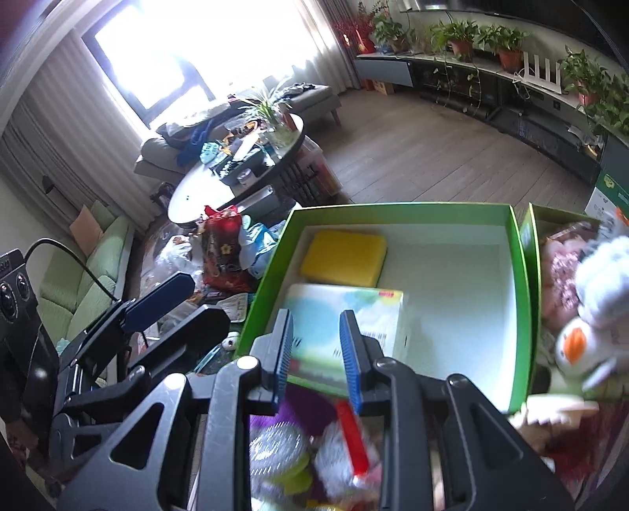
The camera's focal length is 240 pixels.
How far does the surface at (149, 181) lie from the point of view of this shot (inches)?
approximately 71.4 inches
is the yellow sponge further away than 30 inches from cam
no
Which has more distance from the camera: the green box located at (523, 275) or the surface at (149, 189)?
the surface at (149, 189)
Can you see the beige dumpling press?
no
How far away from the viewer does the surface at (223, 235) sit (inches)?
approximately 22.4 inches
